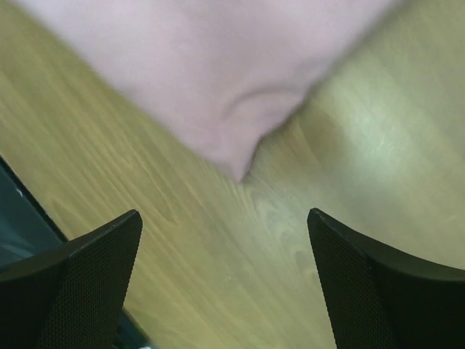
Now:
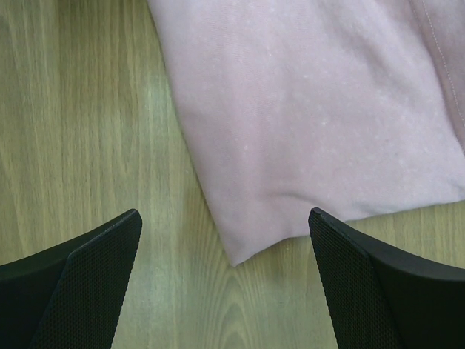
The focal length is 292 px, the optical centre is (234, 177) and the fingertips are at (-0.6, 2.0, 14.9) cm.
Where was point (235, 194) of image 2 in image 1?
[200, 128]
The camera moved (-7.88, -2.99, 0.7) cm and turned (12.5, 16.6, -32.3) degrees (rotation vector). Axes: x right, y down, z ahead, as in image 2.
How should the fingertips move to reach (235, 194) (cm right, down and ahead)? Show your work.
Same point in image 1: (200, 128)
Lens distortion: small
Without the rotation = (200, 128) rotated by (-12.5, -16.6, 32.3) degrees = (131, 153)
Shift in x = 131 - 235 = -104 px
Pixels from centre = 131 - 234 = -103 px
Depth = (focal length * move right - pixels from centre * move ahead) / shift = (292 * (-7.88) - (-103) * 0.7) / (-104) = (-2300.96 - (-72.1)) / (-104) = -2228.86 / (-104) = 21.4 cm
Right of the camera = (x - centre x) * depth / focal length = (235 - 234) * 21.4 / 292 = 0.1 cm
Down from the camera = (y - centre y) * depth / focal length = (194 - 177) * 21.4 / 292 = 1.2 cm
From the fingertips = (right, down, depth) - fingertips = (0.1, 1.2, 21.4) - (-0.6, 2.0, 14.9) = (0.7, -0.8, 6.5) cm
Between the fingers? no
